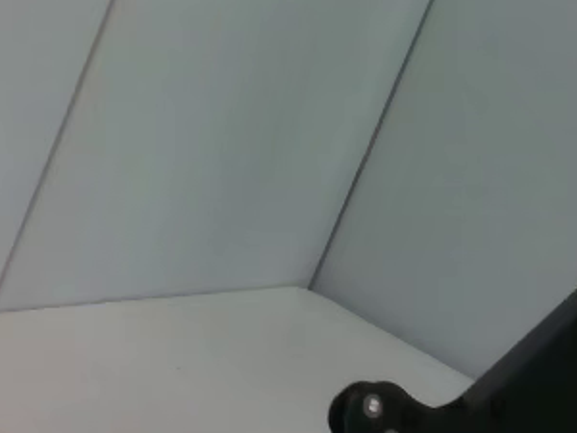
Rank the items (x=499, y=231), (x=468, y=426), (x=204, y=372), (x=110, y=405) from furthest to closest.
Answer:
1. (x=499, y=231)
2. (x=204, y=372)
3. (x=110, y=405)
4. (x=468, y=426)

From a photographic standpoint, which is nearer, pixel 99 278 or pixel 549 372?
pixel 549 372

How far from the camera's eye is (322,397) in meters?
0.735

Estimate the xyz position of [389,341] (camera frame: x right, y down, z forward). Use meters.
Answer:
(0.080, 0.098, 0.931)

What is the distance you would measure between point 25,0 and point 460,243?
48.1 centimetres

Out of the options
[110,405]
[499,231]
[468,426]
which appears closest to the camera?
[468,426]

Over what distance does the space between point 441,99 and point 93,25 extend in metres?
0.409

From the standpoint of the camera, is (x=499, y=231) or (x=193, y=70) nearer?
(x=193, y=70)

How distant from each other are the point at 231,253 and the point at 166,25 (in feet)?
0.774

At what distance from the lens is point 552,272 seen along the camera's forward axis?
2.985ft

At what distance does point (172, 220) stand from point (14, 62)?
0.214 metres

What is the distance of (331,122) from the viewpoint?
89.5 cm

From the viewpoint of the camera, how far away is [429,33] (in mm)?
952

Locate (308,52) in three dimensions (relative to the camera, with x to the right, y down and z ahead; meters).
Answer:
(0.014, -0.115, 0.815)

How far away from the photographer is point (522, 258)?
919mm

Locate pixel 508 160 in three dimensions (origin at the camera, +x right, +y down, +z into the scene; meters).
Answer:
(0.174, -0.044, 0.924)

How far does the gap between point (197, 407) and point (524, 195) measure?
0.383 meters

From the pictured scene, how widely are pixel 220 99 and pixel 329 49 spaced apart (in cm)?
13.0

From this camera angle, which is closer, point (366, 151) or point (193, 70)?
point (193, 70)

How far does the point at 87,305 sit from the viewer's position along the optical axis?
72.1 centimetres

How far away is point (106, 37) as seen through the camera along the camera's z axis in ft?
2.037

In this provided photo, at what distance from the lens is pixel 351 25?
33.62 inches

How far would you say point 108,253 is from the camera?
71.5cm
